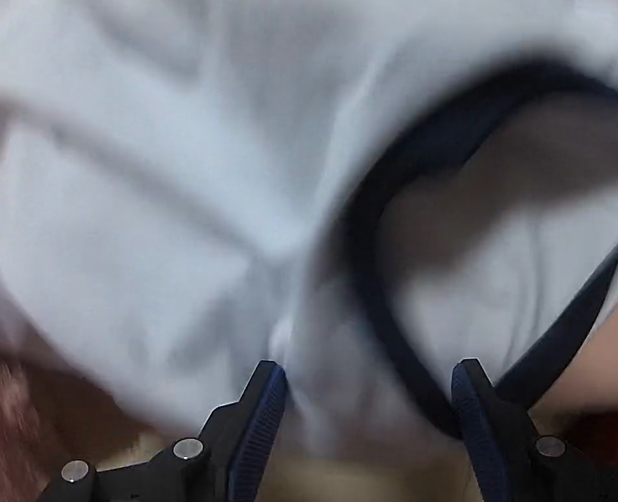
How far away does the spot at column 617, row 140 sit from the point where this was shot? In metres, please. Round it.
0.12
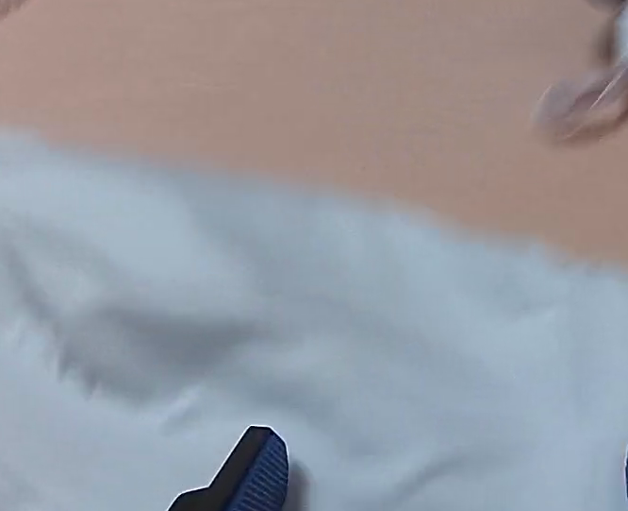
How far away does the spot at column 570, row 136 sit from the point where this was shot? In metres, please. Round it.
0.25
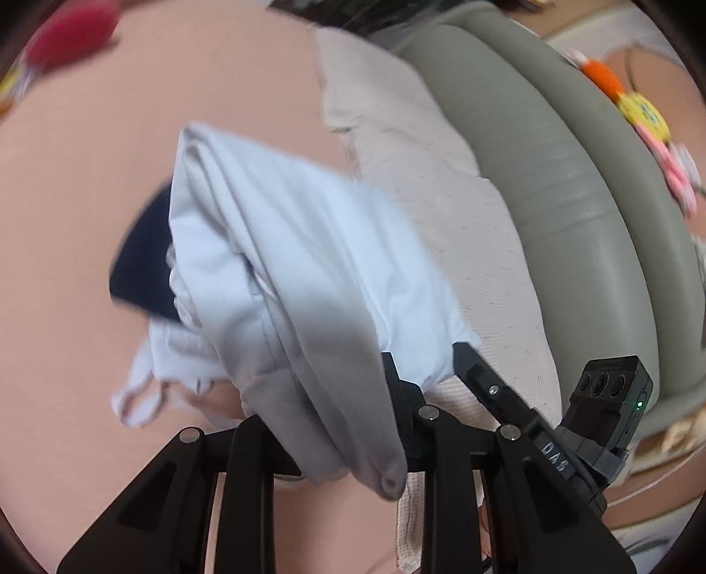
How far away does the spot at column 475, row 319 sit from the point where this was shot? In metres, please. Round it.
0.38
